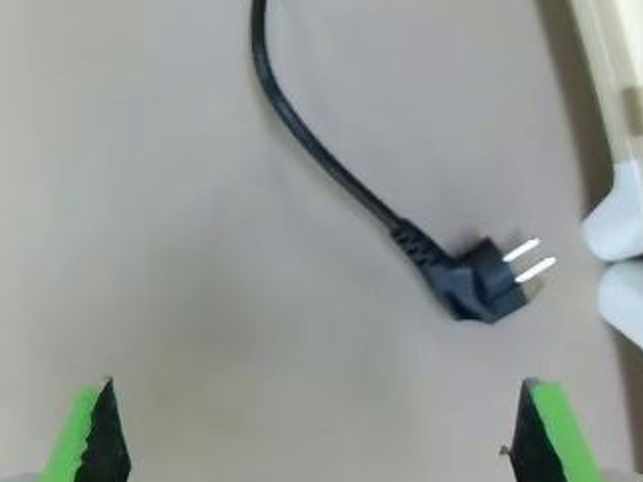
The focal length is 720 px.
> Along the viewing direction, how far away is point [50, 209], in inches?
11.9in
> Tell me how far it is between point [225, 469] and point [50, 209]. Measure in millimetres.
140mm
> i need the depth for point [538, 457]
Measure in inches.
4.7in
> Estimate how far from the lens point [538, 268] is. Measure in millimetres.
338mm
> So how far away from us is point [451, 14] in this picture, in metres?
0.335m
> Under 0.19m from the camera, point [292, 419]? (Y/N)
N
